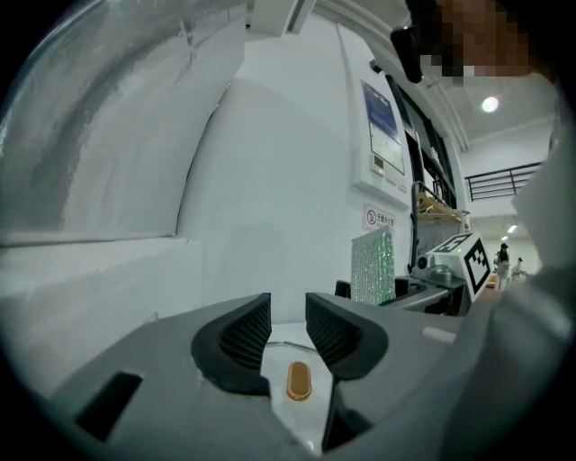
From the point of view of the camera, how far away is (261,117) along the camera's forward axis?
0.410 m

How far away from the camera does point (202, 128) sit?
0.939 ft

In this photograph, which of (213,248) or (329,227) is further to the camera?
(329,227)

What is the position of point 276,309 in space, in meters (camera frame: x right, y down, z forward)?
(-0.040, 0.264, 0.402)

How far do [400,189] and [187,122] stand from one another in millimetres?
932

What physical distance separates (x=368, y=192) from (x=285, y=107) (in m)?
0.520

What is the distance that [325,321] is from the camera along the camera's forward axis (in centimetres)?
8.2

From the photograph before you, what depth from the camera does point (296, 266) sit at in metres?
0.435

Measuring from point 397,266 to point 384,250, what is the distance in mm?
699

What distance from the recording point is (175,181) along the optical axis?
0.800 feet

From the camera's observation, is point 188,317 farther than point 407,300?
No

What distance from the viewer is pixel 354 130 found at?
553 mm

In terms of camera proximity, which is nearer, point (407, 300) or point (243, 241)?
point (407, 300)

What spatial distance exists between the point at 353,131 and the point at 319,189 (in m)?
0.405

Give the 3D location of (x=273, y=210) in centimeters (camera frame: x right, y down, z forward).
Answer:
(-4.9, -5.6, 41.8)

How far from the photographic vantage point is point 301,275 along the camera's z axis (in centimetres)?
44.0

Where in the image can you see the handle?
(299,382)

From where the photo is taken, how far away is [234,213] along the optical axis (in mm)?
377
